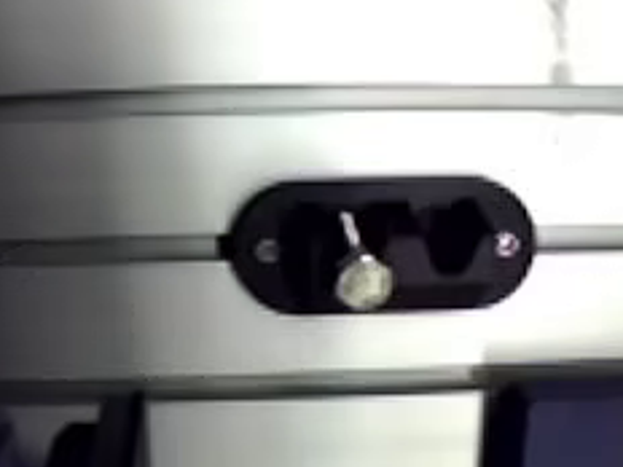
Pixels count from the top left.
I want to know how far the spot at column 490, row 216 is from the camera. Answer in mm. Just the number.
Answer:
349
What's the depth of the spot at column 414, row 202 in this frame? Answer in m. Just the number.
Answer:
0.345
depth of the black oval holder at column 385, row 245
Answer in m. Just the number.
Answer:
0.319
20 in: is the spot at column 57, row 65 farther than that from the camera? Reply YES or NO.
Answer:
NO
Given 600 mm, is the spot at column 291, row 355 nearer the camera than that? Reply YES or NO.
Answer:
YES
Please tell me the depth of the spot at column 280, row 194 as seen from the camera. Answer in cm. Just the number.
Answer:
34.4
